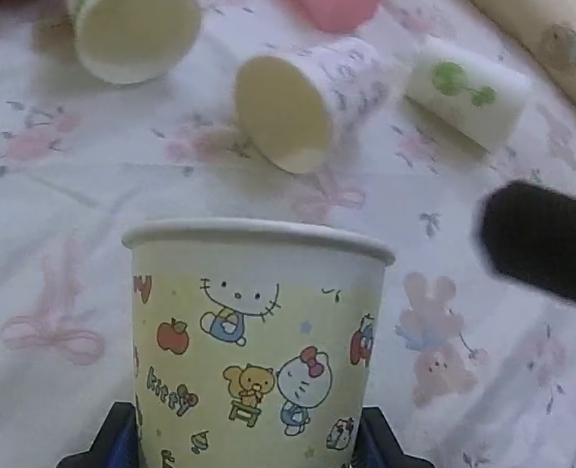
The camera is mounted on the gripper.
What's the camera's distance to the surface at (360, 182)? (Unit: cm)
I'd say 28.2 cm.
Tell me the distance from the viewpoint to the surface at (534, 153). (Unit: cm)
35.7 cm, roughly.
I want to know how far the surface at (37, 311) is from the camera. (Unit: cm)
18.2 cm or so.
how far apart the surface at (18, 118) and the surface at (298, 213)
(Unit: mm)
~165 mm
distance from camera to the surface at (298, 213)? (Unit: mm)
I'd say 256 mm.
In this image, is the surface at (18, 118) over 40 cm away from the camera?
No
